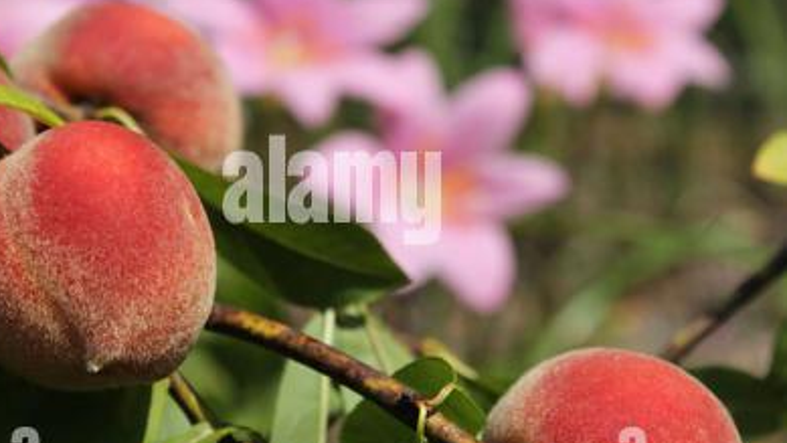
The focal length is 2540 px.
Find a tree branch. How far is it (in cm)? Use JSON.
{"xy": [308, 355], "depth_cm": 58.2}
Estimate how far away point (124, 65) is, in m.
0.666
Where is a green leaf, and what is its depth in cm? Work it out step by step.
Pixel: (300, 253)
Edge pixels: (179, 162), (397, 288)
Size in the image = √((397 − 179)² + (288 − 162)²) = 252 px
Actual size ≈ 6.4 cm
Depth = focal length × actual size ÷ size in the image = 2540 × 6.4 ÷ 252 = 64.5 cm
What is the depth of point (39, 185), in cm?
56.3
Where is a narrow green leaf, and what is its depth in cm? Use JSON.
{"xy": [302, 423], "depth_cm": 64.8}
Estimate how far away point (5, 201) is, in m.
0.564
